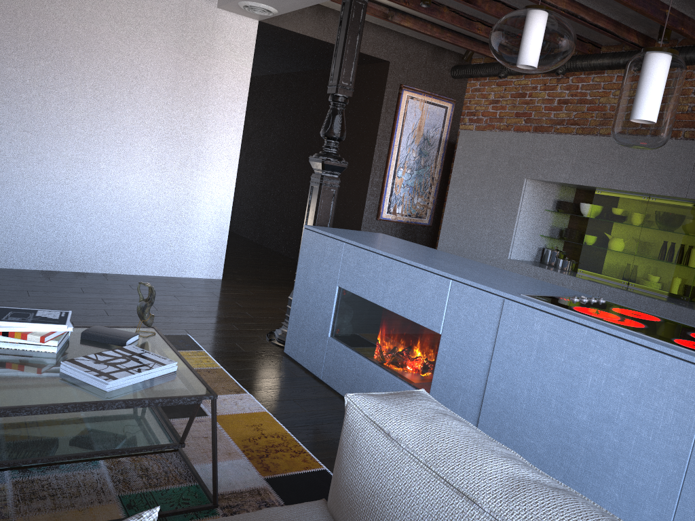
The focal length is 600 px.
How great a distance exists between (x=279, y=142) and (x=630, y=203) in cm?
492

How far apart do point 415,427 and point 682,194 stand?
11.6ft

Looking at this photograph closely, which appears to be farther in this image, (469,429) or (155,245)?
(155,245)

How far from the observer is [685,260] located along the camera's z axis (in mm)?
4378

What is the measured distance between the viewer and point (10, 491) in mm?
1939

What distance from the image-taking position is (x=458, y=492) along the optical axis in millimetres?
1168

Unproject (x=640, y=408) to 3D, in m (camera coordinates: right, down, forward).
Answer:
(0.91, 0.45, 1.88)

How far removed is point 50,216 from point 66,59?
1251 millimetres

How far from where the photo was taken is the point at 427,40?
641 cm

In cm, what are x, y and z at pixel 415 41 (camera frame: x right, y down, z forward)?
(72, -237, 640)

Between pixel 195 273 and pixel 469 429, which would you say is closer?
pixel 469 429

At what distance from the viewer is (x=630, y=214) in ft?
15.6

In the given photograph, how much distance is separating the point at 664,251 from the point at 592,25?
180 cm

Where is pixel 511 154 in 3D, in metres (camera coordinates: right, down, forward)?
(1.46, -0.98, 5.37)

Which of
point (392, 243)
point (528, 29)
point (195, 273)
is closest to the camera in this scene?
point (528, 29)

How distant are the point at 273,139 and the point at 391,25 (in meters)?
2.92

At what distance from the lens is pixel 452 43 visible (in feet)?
19.2

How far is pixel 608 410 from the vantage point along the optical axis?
1964 millimetres

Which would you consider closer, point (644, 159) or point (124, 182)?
point (644, 159)

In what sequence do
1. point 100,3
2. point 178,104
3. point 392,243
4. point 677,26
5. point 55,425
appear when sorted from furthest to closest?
point 178,104
point 100,3
point 677,26
point 392,243
point 55,425

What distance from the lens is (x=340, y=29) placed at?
3882 millimetres

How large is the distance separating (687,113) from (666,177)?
3.21 feet

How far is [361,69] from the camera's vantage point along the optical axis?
6.74 m
